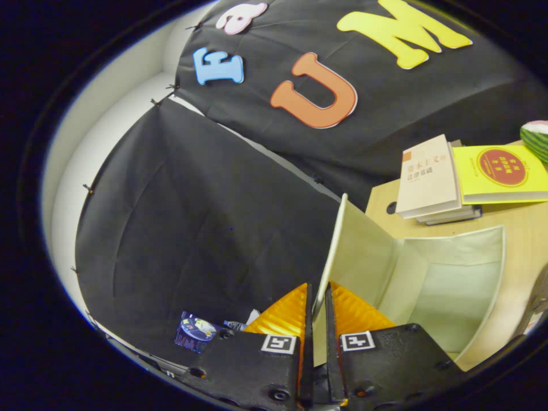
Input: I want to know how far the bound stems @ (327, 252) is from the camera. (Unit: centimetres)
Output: not in the image
Input: Tell me how far into the scene the spot at pixel (224, 110) sits, measured from the camera. (Unit: centimetres)
Output: 82.1 centimeters
Input: Relative to the storage box @ (445, 285), how far back does the spot at pixel (436, 152) sit? (Unit: centimetres)
Output: 11.5 centimeters
